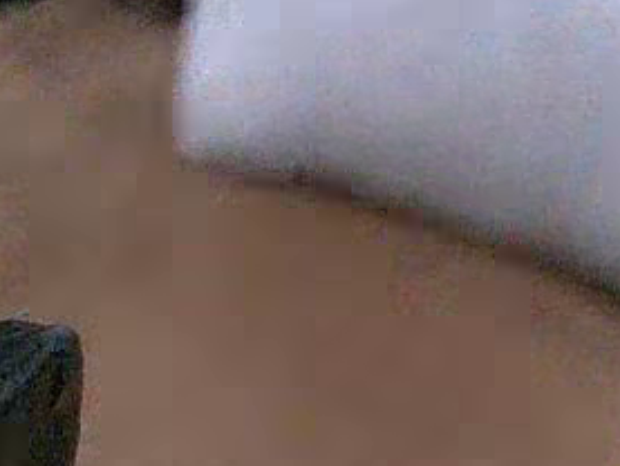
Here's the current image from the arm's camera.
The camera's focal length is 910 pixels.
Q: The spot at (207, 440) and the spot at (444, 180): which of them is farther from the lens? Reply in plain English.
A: The spot at (444, 180) is further.
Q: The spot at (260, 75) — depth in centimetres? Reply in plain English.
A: It's roughly 52.0 centimetres from the lens.
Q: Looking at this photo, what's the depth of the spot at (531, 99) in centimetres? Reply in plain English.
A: Looks like 47.8 centimetres.
